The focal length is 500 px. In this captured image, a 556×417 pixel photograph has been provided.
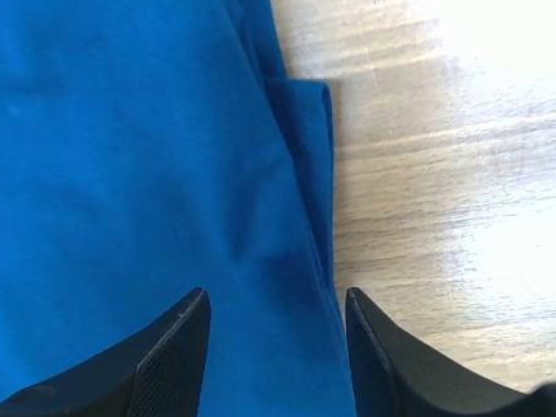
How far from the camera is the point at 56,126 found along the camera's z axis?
17.1 centimetres

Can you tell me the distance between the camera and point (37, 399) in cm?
7.2

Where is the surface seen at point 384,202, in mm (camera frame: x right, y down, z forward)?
(37, -2, 173)

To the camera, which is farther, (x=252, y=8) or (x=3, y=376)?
(x=3, y=376)

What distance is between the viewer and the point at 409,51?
6.31 inches

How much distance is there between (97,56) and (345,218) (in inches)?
3.85

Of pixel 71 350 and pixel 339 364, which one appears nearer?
pixel 339 364

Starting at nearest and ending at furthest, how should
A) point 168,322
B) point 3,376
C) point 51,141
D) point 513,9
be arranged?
point 168,322 < point 513,9 < point 51,141 < point 3,376

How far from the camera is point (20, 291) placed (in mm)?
189

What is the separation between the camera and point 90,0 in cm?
15.8

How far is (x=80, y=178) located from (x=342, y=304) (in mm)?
102

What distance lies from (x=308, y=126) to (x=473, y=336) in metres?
0.097

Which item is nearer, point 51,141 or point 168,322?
point 168,322

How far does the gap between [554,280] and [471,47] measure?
3.28 inches

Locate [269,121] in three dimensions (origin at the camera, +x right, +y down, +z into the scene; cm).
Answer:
(-0.3, -2.7, 15.8)

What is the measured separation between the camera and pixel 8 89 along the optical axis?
17.2cm

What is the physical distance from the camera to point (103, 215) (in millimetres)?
176

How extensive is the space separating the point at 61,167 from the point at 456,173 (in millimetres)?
134

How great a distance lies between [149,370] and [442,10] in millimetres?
134

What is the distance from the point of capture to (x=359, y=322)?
0.389 feet

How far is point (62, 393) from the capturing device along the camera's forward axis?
0.075 metres

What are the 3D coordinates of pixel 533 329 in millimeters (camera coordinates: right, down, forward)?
(91, 43, 172)

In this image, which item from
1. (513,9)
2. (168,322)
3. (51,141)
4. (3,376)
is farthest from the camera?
(3,376)
